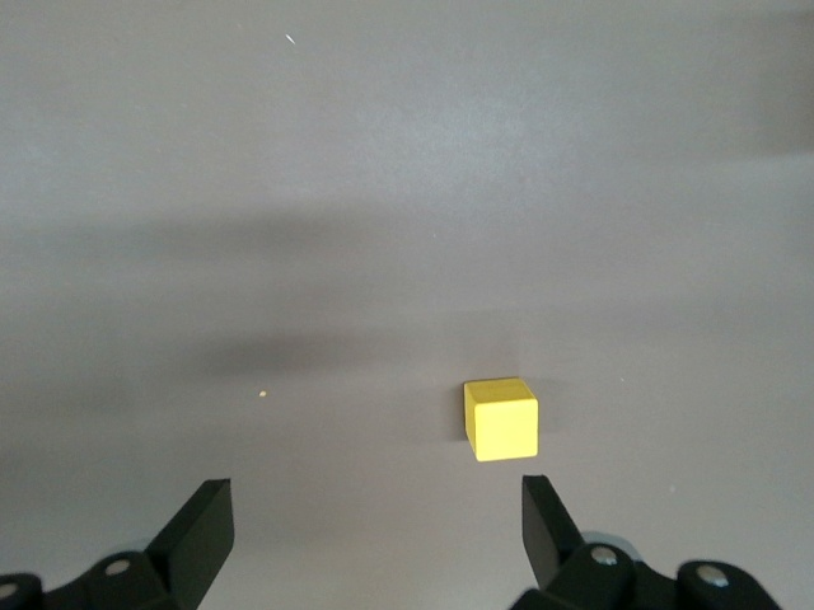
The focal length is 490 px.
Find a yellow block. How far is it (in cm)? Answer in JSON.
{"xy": [503, 417], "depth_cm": 38.0}
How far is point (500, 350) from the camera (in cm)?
41.6
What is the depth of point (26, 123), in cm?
35.0
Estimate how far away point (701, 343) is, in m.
0.42
